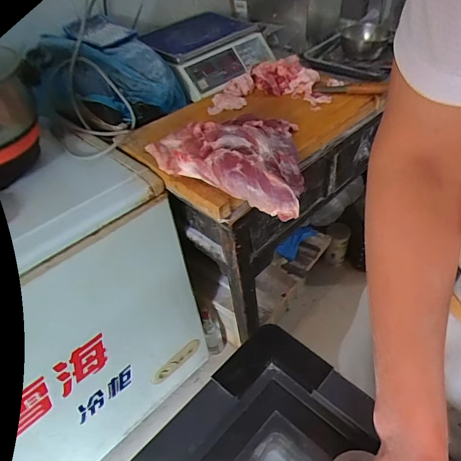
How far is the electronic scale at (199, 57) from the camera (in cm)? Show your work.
Endpoints: (174, 73), (257, 24)
Actual size ≈ 27.8 cm
Size in pixels = √((257 - 174)² + (73 - 24)²) = 96 px
Focal length ≈ 360 px
Distance = focal length · actual size / size in pixels = 360 · 27.8 / 96 = 104.2 cm
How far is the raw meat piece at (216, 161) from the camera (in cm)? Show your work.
Endpoints: (145, 146), (299, 210)
Actual size ≈ 34.3 cm
Size in pixels = √((299 - 145)² + (210 - 146)²) = 167 px
Distance = focal length · actual size / size in pixels = 360 · 34.3 / 167 = 73.9 cm
